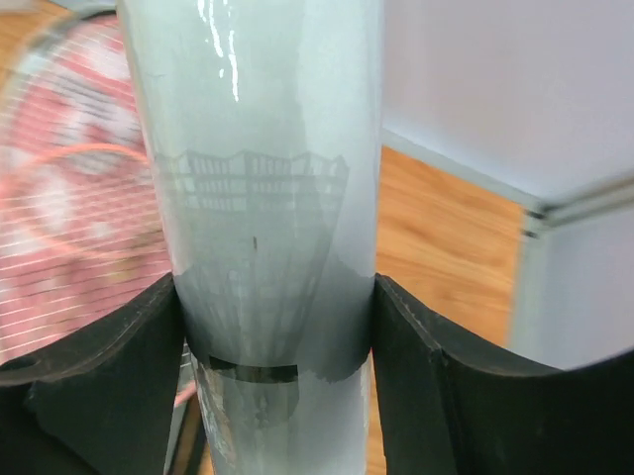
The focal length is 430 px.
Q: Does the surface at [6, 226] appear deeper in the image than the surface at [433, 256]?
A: no
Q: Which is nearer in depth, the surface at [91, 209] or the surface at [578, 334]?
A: The surface at [91, 209] is in front.
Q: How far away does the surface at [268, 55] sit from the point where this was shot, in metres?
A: Estimated at 0.087 m.
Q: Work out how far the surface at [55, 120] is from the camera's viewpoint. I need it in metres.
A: The camera is 0.367 m from the surface at [55, 120].
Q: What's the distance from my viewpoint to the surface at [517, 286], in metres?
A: I'd estimate 0.549 m.
